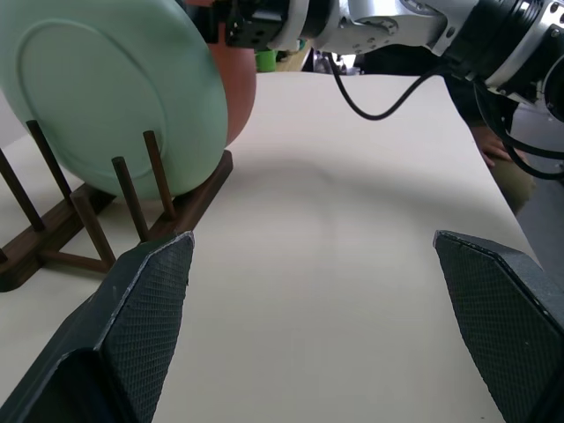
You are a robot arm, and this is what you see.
### I need the actual distance from point 382,185 to the rack at 62,237, not the on-screen one.
1: 17.1cm
2: 52.6cm
3: 30.0cm
3

### Say whether point 120,28 sits closer to the lens than the rack at 62,237 does.
1: Yes
2: No
1

### Does point 548,52 lie farther from the camera than point 329,199?
1: Yes
2: No
2

### I'm trying to figure out if point 382,185 or point 314,313 is closer to the camera. Which?
1: point 314,313
2: point 382,185
1

### please estimate depth for point 374,340
1: 14.5cm
2: 21.5cm
3: 31.9cm
4: 9.7cm
2

### Looking at this photo, what's the depth of point 33,47?
1: 23.2cm
2: 33.3cm
3: 68.5cm
4: 47.7cm
1

